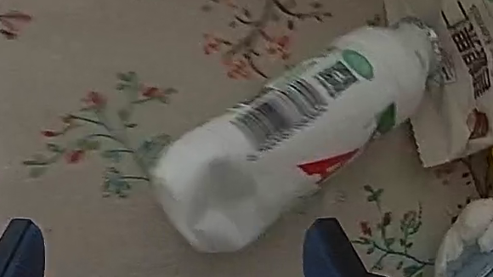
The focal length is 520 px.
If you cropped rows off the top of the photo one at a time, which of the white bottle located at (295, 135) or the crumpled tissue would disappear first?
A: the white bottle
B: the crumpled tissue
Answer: A
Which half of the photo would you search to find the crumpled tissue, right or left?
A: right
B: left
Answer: A
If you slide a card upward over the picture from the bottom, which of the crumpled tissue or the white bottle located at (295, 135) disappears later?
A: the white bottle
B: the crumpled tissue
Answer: A
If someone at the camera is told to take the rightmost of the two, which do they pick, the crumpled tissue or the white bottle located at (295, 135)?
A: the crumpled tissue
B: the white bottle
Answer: A
